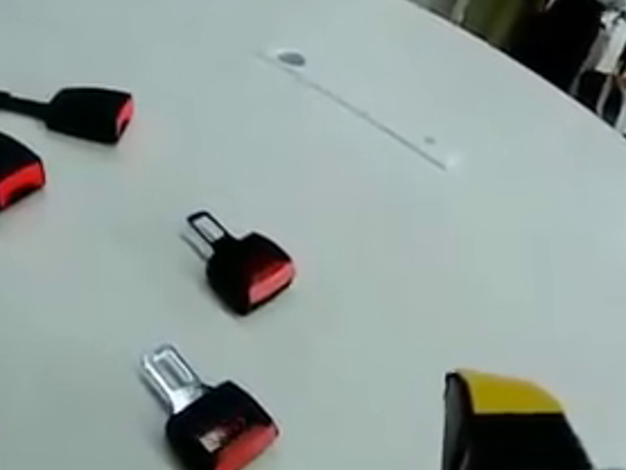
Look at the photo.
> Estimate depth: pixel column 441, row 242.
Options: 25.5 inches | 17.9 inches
17.9 inches
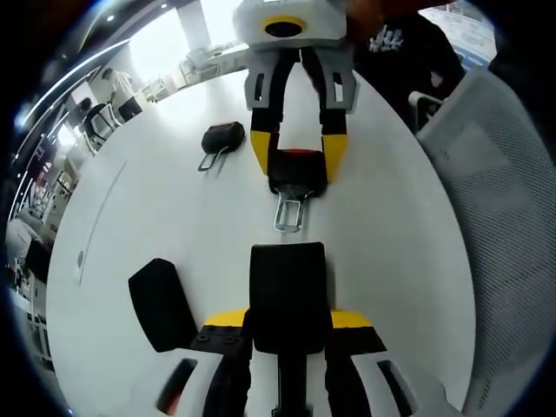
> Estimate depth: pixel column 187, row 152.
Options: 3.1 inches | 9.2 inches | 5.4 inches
9.2 inches
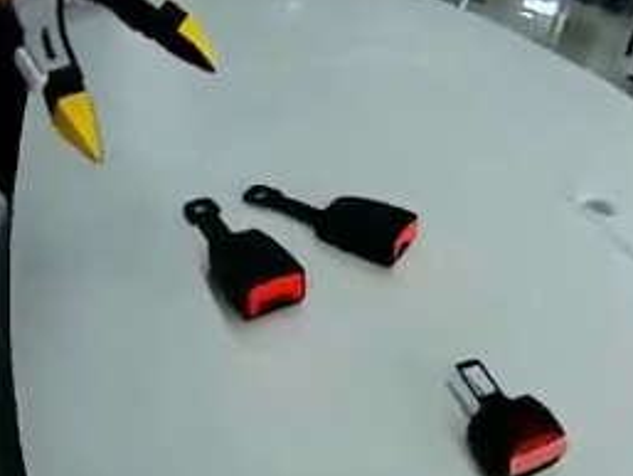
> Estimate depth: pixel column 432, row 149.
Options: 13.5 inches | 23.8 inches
23.8 inches
